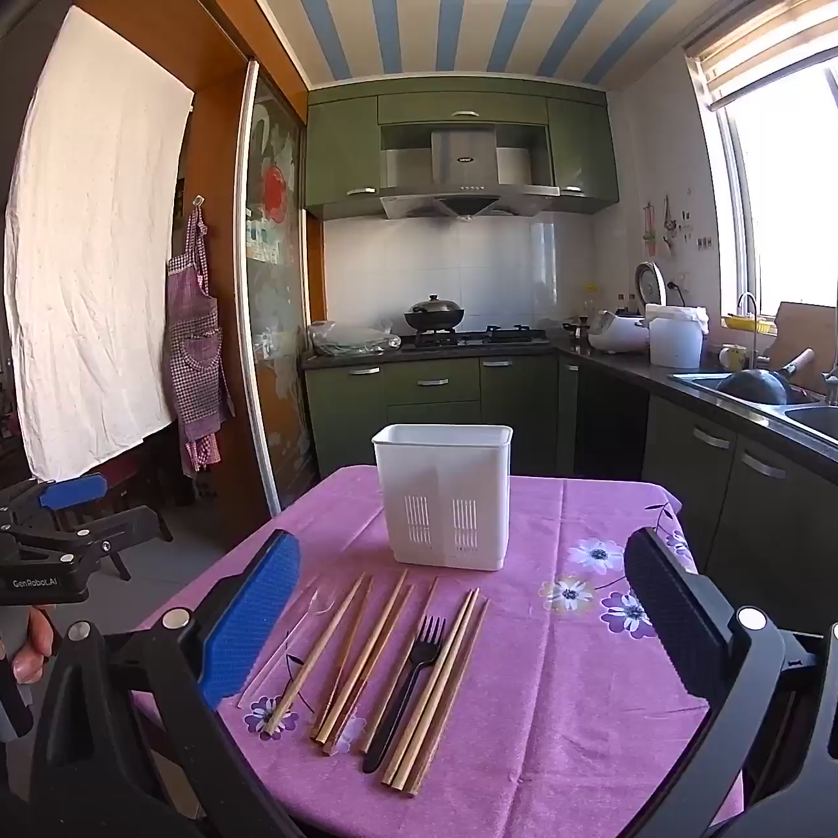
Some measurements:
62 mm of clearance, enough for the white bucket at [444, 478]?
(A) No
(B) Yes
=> A
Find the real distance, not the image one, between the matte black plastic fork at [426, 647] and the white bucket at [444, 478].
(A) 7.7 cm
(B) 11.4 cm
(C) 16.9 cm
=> C
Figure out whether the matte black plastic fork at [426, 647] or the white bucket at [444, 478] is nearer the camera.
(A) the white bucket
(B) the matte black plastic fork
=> B
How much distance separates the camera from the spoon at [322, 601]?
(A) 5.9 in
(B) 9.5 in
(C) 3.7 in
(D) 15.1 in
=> D
